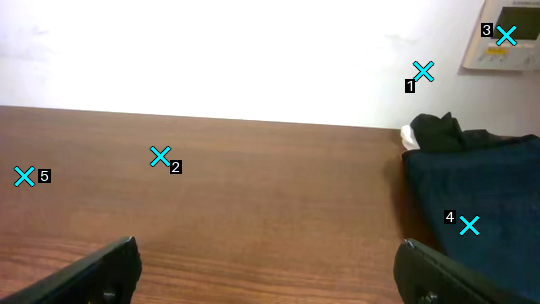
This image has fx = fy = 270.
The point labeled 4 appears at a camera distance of 0.33 m.
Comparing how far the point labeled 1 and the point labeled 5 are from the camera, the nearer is the point labeled 5.
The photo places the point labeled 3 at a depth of 0.50 m.
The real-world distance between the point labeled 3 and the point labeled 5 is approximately 0.86 m.
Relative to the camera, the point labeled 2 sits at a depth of 0.49 m.
